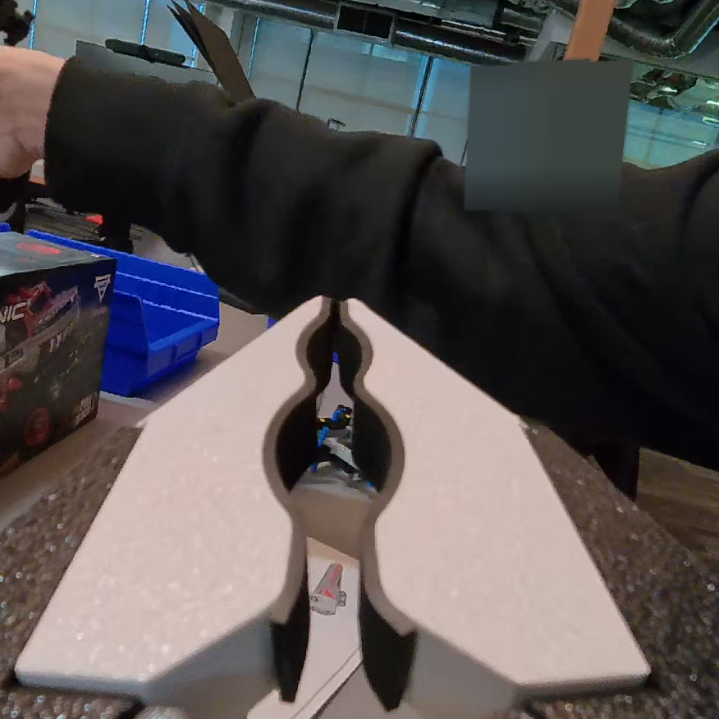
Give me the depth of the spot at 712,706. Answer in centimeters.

Roughly 6.3 centimeters.

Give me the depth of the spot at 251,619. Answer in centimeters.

Roughly 6.8 centimeters.

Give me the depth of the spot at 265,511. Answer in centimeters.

Roughly 8.2 centimeters.

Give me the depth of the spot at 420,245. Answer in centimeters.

Roughly 39.4 centimeters.

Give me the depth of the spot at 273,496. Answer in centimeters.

Roughly 8.4 centimeters.

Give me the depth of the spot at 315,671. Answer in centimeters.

Roughly 32.6 centimeters.

